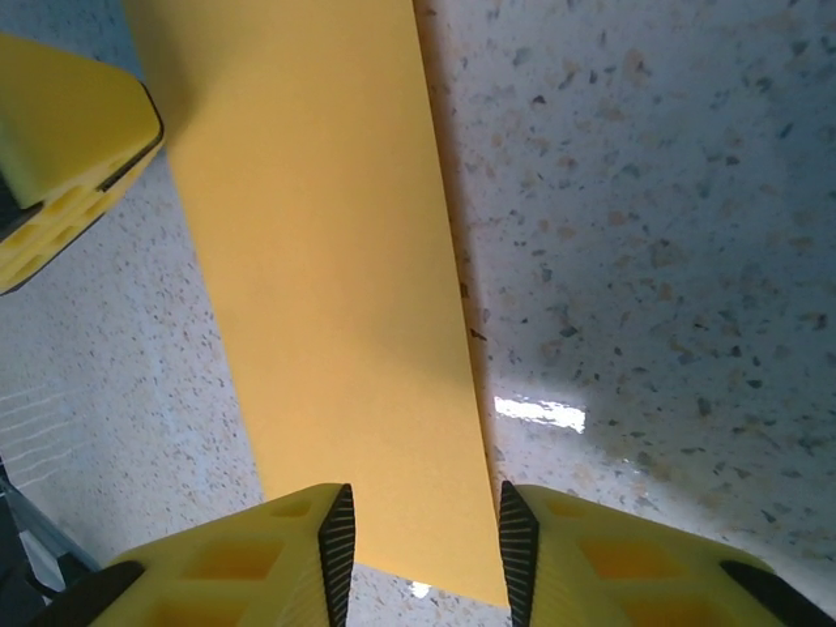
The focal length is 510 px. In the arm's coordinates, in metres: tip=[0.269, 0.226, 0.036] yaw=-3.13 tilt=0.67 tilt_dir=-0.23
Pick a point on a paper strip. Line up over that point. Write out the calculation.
Paper strip: pixel (327, 261)
Where the gripper would land: (506, 440)
Error right in the image: about -0.054 m
Error up in the image: about 0.035 m
Image right, in the arm's axes = (cos(yaw), sin(yaw)) = (cos(-3.13), sin(-3.13)) = (-1.000, -0.012)
Image up, in the arm's axes = (-sin(yaw), cos(yaw)) = (0.012, -1.000)
Move = error right * image right + error up * image up = -0.054 * (-1.000, -0.012) + 0.035 * (0.012, -1.000) = (0.054, -0.034) m
Target = tip + move = (0.269, 0.226) + (0.054, -0.034) = (0.323, 0.192) m
Distance to move = sqrt(0.054^2 + (-0.034)^2) = 0.064 m
Lined up to begin with (within 0.02 m)? 0.064 >= 0.02, so no
